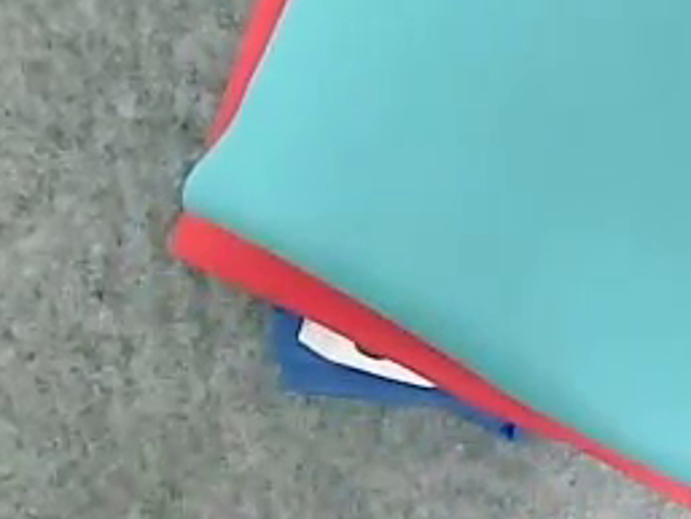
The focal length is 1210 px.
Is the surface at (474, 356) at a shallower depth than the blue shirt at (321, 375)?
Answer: yes
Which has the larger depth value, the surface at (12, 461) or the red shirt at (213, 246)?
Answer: the surface at (12, 461)
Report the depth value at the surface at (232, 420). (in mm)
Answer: about 262 mm
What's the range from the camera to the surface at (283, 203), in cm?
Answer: about 20.1 cm
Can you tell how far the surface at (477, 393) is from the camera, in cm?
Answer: about 21.4 cm
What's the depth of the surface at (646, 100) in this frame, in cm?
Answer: about 19.7 cm
